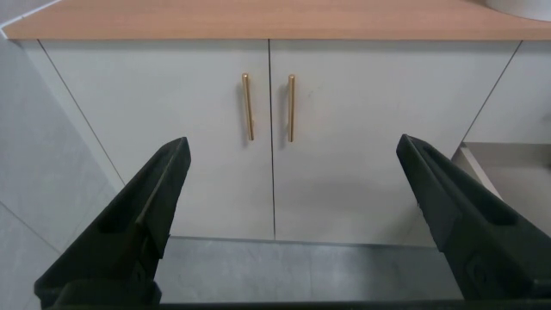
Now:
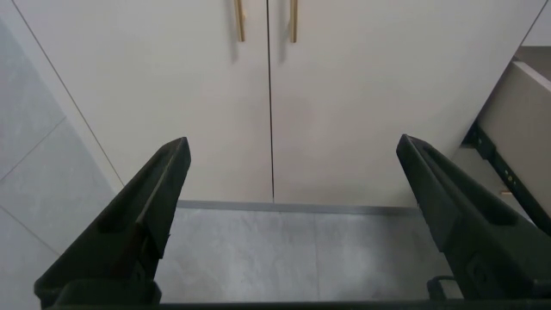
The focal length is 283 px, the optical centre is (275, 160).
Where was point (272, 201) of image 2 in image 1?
[273, 238]
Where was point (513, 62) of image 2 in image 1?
[461, 147]
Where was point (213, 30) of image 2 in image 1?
[229, 128]
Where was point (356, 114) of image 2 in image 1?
[341, 181]
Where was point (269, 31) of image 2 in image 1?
[272, 130]
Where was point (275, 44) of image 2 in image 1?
[276, 137]
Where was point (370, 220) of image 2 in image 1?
[358, 252]
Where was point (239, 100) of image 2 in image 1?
[248, 171]
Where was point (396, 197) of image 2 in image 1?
[381, 235]
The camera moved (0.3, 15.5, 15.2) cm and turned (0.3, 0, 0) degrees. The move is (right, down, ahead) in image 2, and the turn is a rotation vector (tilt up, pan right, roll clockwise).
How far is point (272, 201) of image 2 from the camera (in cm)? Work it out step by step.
Match in image 1: (273, 238)
Lens distortion: small
With the camera's turn undone = (273, 238) rotated by (-0.3, 0, 0) degrees = (273, 240)
Shift in y = 240 - 201 = 39 px
Pixels from centre = 240 - 160 = 80 px
Depth = (focal length · move down - pixels from centre · move ahead) / shift = (283 · 15.5 - 80 · 15.2) / 39 = (4386.5 - 1216) / 39 = 3170.5 / 39 = 81.3 cm
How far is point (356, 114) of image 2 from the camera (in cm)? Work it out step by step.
Match in image 1: (341, 181)
Lens distortion: small
With the camera's turn undone = (341, 181) rotated by (-0.3, 0, 0) degrees = (341, 182)
Shift in y = 182 - 114 = 68 px
Pixels from centre = 182 - 160 = 22 px
Depth = (focal length · move down - pixels from centre · move ahead) / shift = (283 · 15.5 - 22 · 15.2) / 68 = (4386.5 - 334.4) / 68 = 4052.1 / 68 = 59.6 cm
